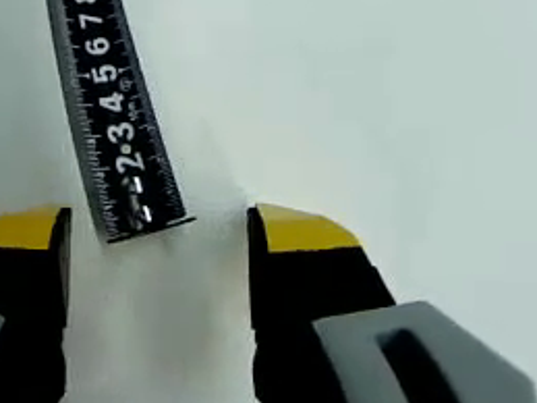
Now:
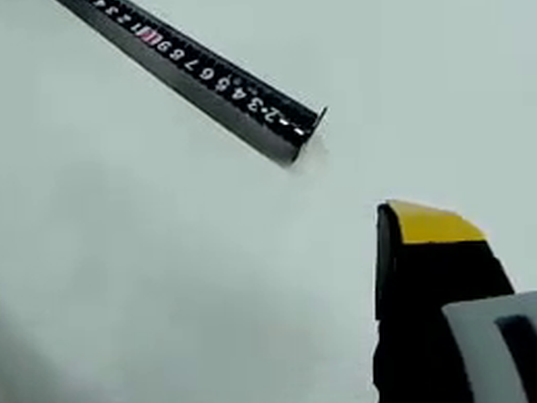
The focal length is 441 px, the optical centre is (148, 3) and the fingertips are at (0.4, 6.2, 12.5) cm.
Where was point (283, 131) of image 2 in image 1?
[121, 202]
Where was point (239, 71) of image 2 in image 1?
[137, 73]
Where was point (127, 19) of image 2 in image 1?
out of view
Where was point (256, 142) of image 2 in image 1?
[87, 189]
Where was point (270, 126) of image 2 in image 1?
[112, 182]
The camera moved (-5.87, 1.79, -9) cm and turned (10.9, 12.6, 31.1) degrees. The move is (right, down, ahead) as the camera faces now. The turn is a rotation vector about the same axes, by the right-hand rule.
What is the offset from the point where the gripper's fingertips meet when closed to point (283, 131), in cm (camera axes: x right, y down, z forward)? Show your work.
Same point in image 1: (121, 202)
Lens distortion: large, but it mostly cancels out here
With the camera's turn undone = (121, 202) rotated by (-10.9, -12.6, -31.1) degrees = (164, 323)
Disparity in y = 323 - 131 = 192 px
Pixels from centre = 323 - 3 = 320 px
Depth = (focal length * move down - pixels from centre * move ahead) / disparity = (441 * 1.79 - 320 * (-9)) / 192 = (789.39 - (-2880)) / 192 = 3669.39 / 192 = 19.1 cm
Right of the camera ~ 6.2 cm
Down from the camera ~ 5.9 cm
Offset = (right, down, depth) - fingertips = (6.2, 5.9, 19.1) - (0.4, 6.2, 12.5) = (5.8, -0.3, 6.6) cm
Would the fingertips close on that exact spot? no
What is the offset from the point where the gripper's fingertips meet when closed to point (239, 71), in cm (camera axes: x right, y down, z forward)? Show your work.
Same point in image 1: (137, 73)
Lens distortion: small
With the camera's turn undone = (137, 73) rotated by (-10.9, -12.6, -31.1) degrees = (104, 183)
Disparity in x = 104 - 239 = -135 px
Pixels from centre = 104 - 148 = -44 px
Depth = (focal length * move right - pixels from centre * move ahead) / disparity = (441 * (-5.87) - (-44) * (-9)) / (-135) = (-2588.67 - 396) / (-135) = -2984.67 / (-135) = 22.1 cm
Right of the camera ~ 4.7 cm
Down from the camera ~ 3.5 cm
Offset = (right, down, depth) - fingertips = (4.7, 3.5, 22.1) - (0.4, 6.2, 12.5) = (4.3, -2.7, 9.6) cm
Would the fingertips close on that exact spot? no
